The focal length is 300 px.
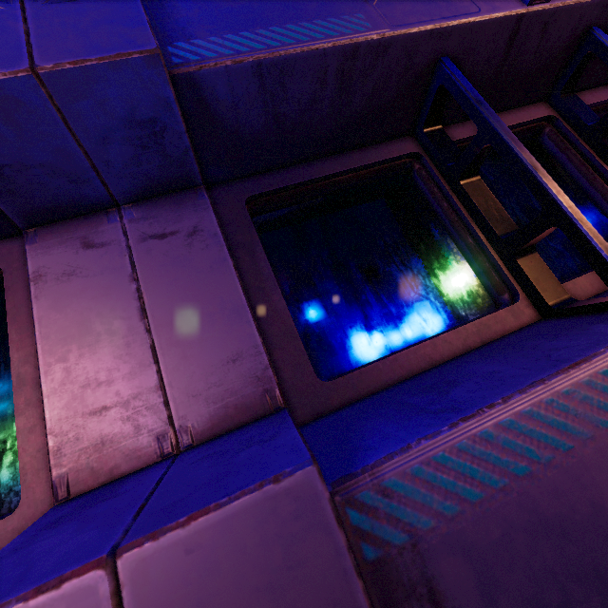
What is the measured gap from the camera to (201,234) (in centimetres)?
150

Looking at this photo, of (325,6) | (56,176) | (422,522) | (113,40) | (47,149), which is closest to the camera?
(422,522)

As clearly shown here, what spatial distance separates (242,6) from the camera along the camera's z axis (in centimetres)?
152

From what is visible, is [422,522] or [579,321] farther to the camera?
[579,321]

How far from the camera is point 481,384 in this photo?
3.48 ft

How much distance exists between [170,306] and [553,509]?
57.6 inches

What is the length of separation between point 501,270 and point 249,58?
5.49ft

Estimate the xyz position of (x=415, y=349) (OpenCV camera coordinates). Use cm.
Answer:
(55, 22, 149)

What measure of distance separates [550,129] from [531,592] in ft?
9.29

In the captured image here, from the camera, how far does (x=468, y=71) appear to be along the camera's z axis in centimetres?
185

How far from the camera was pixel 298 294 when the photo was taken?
1.74 metres

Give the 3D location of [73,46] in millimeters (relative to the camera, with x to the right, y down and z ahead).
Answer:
(-849, -950, 1120)

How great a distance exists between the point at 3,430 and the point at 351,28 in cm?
253

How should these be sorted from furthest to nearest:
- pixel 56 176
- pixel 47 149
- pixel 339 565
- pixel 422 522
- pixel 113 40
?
pixel 56 176
pixel 47 149
pixel 113 40
pixel 422 522
pixel 339 565

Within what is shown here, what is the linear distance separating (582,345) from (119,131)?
6.51ft

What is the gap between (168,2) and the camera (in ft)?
4.88

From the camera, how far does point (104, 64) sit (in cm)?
112

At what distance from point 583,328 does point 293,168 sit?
5.37ft

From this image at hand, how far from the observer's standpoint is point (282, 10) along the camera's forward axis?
153 cm

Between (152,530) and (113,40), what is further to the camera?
(113,40)

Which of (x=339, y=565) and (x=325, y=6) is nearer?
(x=339, y=565)

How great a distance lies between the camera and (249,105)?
1.52 metres

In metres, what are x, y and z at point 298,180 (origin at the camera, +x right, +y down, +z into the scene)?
(-0.03, -0.74, 1.82)
